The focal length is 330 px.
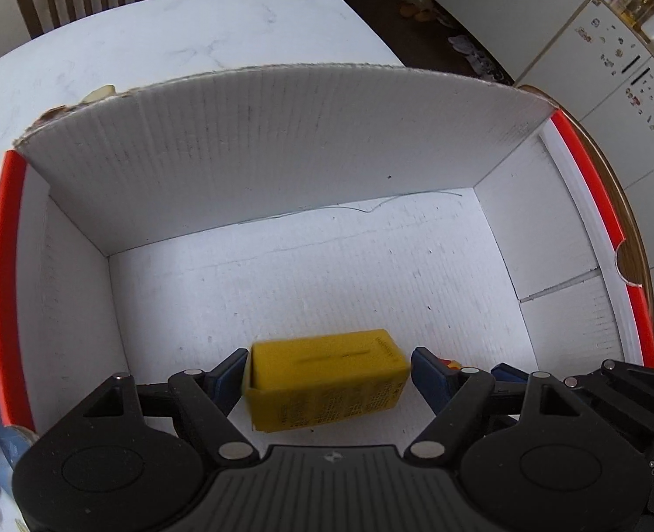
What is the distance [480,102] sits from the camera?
0.469ft

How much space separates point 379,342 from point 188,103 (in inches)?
5.01

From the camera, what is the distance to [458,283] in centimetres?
21.5

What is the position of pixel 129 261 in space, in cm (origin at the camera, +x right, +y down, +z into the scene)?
(-11.6, -0.3, 16.8)

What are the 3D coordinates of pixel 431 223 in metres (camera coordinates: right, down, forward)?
(0.074, -0.031, 0.225)

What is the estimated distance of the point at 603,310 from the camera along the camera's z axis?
148 mm

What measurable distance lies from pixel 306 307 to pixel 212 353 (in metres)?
0.06

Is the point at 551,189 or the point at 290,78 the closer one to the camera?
the point at 290,78

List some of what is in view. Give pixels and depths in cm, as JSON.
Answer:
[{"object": "white table", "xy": [161, 42], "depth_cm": 23.4}, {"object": "yellow carton", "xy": [327, 387], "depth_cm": 12.1}]

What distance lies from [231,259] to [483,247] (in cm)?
18.2

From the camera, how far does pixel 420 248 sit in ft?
0.71

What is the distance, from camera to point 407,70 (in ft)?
0.38

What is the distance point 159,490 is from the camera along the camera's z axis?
0.04 meters

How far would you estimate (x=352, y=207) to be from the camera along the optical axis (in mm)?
213

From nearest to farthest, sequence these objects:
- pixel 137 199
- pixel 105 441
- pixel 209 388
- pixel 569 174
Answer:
pixel 105 441
pixel 209 388
pixel 137 199
pixel 569 174

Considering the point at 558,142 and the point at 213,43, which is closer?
the point at 558,142

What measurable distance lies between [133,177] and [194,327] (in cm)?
8.7

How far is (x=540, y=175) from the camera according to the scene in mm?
180
